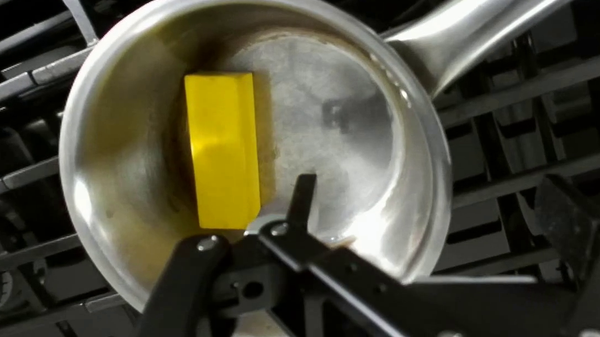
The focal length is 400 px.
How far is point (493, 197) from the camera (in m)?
0.231
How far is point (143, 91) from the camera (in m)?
0.186
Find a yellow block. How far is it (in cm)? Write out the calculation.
Pixel: (222, 150)
Edges: (218, 74), (229, 229)
Span in pixels = sqrt((229 - 218)**2 + (229 - 74)**2) = 155 px
Actual span ~ 8.3 cm
Distance from the camera = focal length * actual span / span in pixels = 400 * 8.3 / 155 = 21.4 cm
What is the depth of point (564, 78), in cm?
21.0
